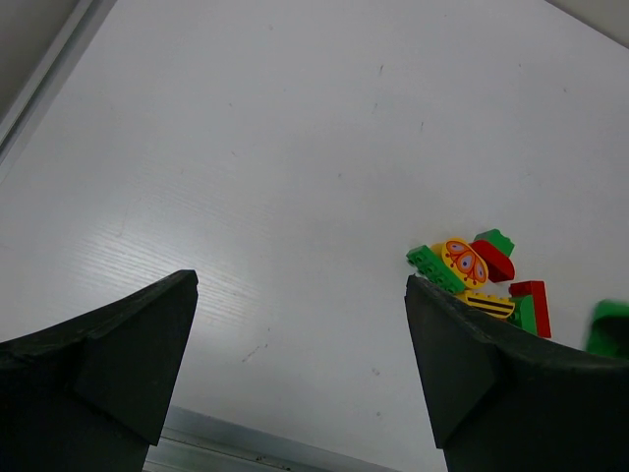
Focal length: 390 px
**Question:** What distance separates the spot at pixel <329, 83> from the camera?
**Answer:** 0.451 meters.

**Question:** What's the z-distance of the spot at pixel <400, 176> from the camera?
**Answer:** 0.449 meters.

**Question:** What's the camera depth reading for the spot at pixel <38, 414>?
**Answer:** 0.066 meters.

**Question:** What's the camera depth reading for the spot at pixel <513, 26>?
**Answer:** 0.560 meters.

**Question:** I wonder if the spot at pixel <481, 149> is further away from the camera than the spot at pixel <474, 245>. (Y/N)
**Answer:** Y.

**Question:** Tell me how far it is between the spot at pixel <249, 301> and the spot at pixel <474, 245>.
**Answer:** 0.248 meters.

